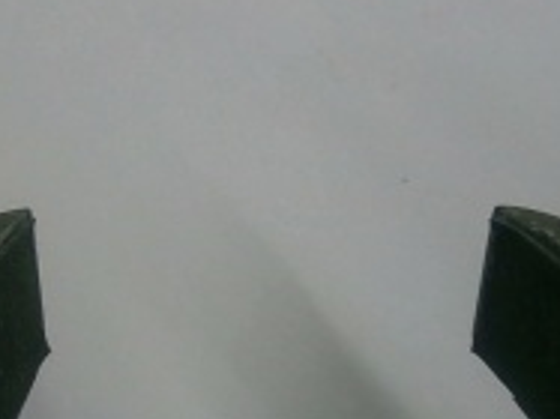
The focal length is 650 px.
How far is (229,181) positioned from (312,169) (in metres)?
0.023

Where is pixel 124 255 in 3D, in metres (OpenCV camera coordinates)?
(-0.041, 0.012, 0.170)

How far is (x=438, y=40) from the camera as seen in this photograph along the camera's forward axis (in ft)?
0.662

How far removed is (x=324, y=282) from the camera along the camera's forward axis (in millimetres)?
161

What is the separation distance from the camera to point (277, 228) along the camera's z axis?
0.171 metres

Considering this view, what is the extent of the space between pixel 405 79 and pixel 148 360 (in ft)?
0.354

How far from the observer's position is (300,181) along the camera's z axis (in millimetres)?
178

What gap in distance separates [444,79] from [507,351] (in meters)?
0.113

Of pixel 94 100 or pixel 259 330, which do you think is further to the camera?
pixel 94 100

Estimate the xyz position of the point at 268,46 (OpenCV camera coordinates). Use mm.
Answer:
(-4, -50, 206)

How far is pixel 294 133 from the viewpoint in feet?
0.615

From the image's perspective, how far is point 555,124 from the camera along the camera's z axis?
0.182m

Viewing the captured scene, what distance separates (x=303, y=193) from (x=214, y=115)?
39 millimetres

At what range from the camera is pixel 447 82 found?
0.633 feet

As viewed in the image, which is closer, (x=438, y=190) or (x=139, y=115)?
(x=438, y=190)

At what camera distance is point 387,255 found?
0.164 metres

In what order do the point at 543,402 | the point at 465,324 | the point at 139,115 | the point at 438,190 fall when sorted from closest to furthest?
the point at 543,402, the point at 465,324, the point at 438,190, the point at 139,115

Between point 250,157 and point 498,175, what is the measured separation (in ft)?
0.214

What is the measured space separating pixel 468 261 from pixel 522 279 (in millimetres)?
70

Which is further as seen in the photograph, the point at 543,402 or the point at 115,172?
the point at 115,172

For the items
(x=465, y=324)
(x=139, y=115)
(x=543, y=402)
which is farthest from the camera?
(x=139, y=115)

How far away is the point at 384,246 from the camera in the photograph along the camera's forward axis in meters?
0.165

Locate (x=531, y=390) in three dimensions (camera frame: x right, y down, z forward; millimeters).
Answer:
(34, 25, 91)
